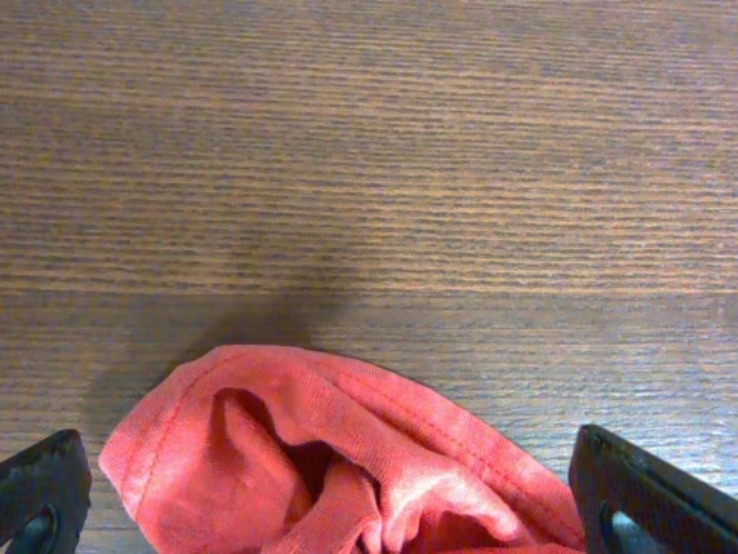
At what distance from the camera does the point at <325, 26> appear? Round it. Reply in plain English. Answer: The distance between the lens and the point at <325, 26> is 15 cm.
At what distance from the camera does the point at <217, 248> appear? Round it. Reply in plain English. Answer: The distance between the lens and the point at <217, 248> is 15 cm.
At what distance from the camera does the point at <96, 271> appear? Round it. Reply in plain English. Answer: The distance between the lens and the point at <96, 271> is 14 cm.
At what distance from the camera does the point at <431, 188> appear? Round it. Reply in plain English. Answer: The distance between the lens and the point at <431, 188> is 15 cm.
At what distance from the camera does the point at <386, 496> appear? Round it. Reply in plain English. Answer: The distance between the lens and the point at <386, 496> is 12 cm.
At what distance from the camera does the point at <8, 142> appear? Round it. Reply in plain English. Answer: The distance between the lens and the point at <8, 142> is 14 cm.
